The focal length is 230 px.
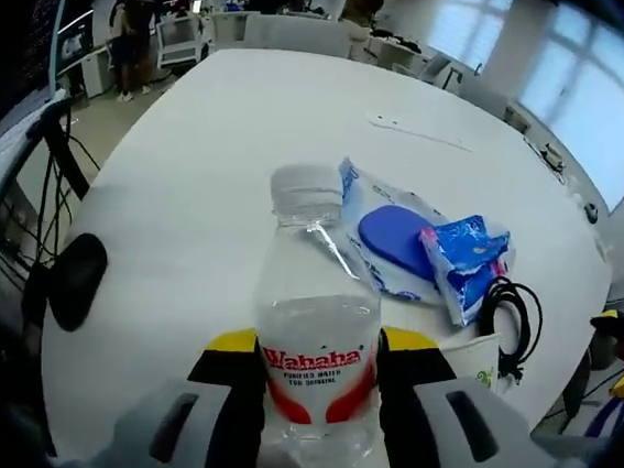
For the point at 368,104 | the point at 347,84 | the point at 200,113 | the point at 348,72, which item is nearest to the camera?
the point at 200,113

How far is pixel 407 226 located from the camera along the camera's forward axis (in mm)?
235

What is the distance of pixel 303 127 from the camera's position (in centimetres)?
34.2

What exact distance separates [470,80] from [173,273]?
6.053 feet

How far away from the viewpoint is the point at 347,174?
0.809ft

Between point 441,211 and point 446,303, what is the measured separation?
14.8cm

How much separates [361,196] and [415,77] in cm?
260.5

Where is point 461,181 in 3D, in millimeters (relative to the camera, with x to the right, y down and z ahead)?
(266, -94, 346)

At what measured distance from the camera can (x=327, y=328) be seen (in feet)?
0.271

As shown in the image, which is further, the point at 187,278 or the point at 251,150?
the point at 251,150

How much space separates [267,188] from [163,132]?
22.2 cm

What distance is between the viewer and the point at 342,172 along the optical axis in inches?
9.60

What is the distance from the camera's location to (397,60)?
2319 mm

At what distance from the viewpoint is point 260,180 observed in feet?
0.850

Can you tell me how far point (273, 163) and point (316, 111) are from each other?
7.10 inches

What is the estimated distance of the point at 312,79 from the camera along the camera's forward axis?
19.57 inches

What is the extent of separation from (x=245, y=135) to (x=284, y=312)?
0.293 meters

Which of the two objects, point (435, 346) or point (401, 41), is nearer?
point (435, 346)

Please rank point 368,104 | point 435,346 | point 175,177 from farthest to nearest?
point 368,104
point 175,177
point 435,346

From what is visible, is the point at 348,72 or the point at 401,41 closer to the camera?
the point at 348,72

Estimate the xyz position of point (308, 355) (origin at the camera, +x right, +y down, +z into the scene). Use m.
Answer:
(-0.002, 0.047, 0.082)

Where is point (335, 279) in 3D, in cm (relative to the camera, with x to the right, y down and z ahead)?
(0.9, 1.8, 9.0)

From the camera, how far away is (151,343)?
0.140 meters
